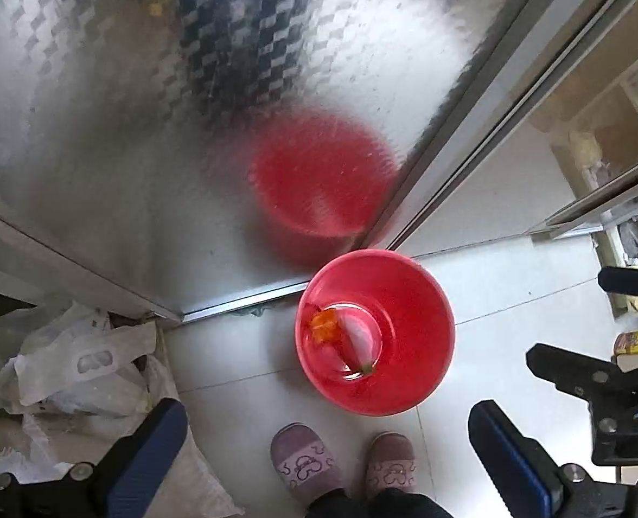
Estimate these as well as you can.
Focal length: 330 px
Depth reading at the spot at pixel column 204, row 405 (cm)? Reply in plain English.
The distance from the camera to the spot at pixel column 204, row 405 comes out to 52.7 cm.
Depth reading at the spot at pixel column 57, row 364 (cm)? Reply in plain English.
The distance from the camera to the spot at pixel column 57, row 364 comes out to 26.8 cm.
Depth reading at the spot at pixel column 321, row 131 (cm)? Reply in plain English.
The distance from the camera to the spot at pixel column 321, row 131 comes out to 18.8 cm.
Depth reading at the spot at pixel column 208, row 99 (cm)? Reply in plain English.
The distance from the camera to the spot at pixel column 208, row 99 comes out to 13.6 cm.
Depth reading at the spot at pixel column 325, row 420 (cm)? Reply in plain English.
The distance from the camera to the spot at pixel column 325, row 420 comes out to 54.9 cm.
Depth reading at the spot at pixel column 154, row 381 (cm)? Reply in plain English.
The distance from the camera to the spot at pixel column 154, row 381 comes out to 42.8 cm.
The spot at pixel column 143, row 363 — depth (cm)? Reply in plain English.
The spot at pixel column 143, row 363 has a depth from the camera of 43.6 cm.
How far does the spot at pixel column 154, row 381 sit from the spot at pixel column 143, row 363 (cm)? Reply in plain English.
The direct distance between the spot at pixel column 143, row 363 and the spot at pixel column 154, row 381 works out to 3.3 cm.
